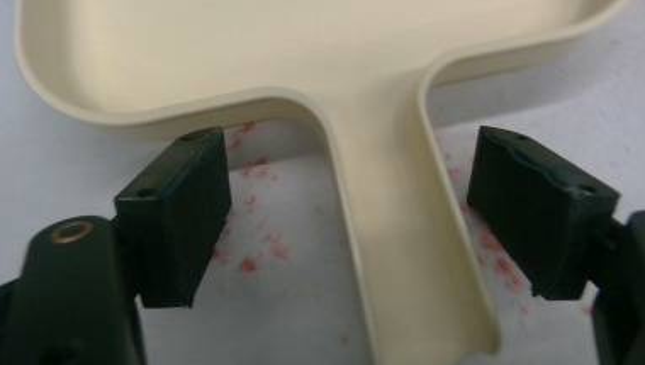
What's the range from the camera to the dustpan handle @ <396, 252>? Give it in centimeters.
around 9.8 cm

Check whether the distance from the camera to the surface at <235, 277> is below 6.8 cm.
no

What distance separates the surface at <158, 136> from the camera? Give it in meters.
around 0.103 m

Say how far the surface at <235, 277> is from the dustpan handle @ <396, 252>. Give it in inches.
around 1.7 in

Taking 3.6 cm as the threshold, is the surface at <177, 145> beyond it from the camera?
yes

